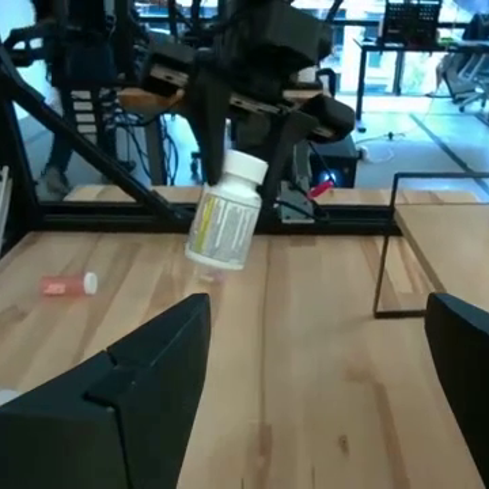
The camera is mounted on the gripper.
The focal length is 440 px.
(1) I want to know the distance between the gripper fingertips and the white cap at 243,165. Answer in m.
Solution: 0.254 m.
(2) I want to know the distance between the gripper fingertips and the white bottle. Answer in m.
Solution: 0.248 m.
